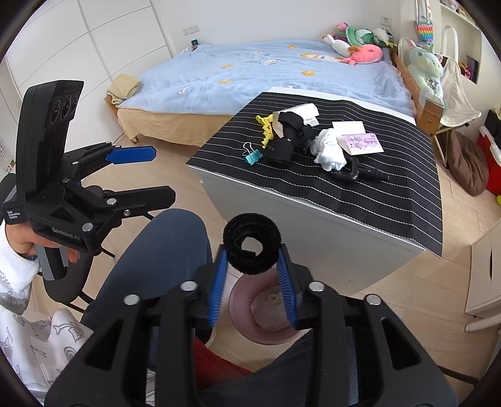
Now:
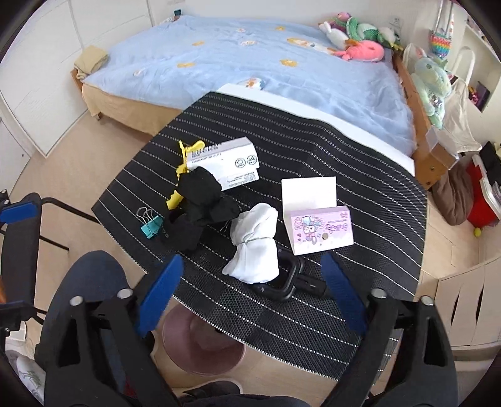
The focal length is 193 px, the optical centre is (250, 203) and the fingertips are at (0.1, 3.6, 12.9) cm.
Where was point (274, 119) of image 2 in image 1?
[315, 103]
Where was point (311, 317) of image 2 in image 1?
[372, 193]
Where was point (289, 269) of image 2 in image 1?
[350, 162]
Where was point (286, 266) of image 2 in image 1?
[348, 160]
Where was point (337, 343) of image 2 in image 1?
[394, 209]
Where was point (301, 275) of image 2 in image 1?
[359, 164]
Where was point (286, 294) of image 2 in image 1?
[354, 175]
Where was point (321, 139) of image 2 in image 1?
[348, 109]
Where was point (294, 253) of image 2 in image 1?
[350, 154]
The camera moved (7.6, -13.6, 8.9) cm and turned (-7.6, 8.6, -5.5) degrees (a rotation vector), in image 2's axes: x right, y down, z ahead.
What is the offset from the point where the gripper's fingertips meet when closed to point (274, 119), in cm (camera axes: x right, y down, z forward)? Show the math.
In image 1: (315, 103)
Lens distortion: too large to triangulate
Depth by eye ≈ 27.5 cm
Right of the camera ≈ 3.7 cm
Down from the camera ≈ -12.8 cm
Offset = (right, down, depth) − fingertips = (3.7, -12.8, 27.5) − (0.1, 3.6, 12.9) = (3.6, -16.4, 14.6) cm
Would the fingertips close on that exact spot? no
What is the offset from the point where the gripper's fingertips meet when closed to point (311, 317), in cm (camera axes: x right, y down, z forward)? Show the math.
In image 1: (372, 193)
Lens distortion: too large to triangulate
Depth by eye ≈ 15.1 cm
Right of the camera ≈ 5.7 cm
Down from the camera ≈ 10.7 cm
Offset = (right, down, depth) − fingertips = (5.7, 10.7, 15.1) − (0.1, 3.6, 12.9) = (5.6, 7.1, 2.2) cm
Would the fingertips close on that exact spot? no
